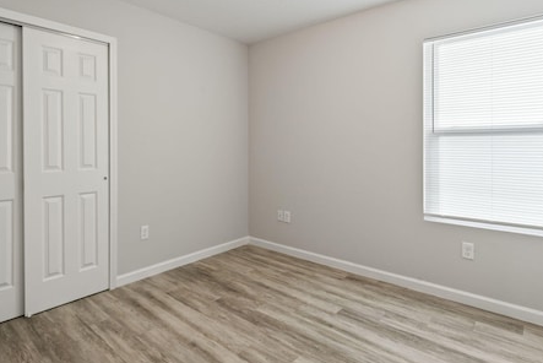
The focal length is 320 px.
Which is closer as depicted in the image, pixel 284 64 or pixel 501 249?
pixel 501 249

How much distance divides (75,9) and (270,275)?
2854 millimetres

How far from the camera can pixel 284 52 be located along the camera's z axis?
3610 millimetres

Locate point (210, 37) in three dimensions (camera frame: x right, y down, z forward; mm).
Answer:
(-696, -1623, 3465)

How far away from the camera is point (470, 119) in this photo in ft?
8.55

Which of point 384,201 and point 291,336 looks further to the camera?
point 384,201

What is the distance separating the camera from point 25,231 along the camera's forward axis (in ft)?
7.27

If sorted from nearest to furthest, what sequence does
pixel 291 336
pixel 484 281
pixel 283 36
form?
1. pixel 291 336
2. pixel 484 281
3. pixel 283 36

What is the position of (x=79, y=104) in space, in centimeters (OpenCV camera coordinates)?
(-156, -62, 244)

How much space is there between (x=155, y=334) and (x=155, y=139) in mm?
1710

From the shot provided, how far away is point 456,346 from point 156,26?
344 cm

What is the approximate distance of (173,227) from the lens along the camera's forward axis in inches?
128

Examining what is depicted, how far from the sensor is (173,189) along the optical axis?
323cm

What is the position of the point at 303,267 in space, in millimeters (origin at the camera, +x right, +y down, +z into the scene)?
(311, 874, 3396)

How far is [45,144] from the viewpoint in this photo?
90.0 inches

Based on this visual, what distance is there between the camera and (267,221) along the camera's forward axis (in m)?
3.97

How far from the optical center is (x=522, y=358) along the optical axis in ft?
6.72

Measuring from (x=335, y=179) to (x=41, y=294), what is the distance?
272 centimetres

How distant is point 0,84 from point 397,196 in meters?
3.22

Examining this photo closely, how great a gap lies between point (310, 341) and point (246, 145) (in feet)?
8.25

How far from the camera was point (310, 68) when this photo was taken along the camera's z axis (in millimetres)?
3418

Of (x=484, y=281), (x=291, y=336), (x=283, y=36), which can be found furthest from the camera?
(x=283, y=36)
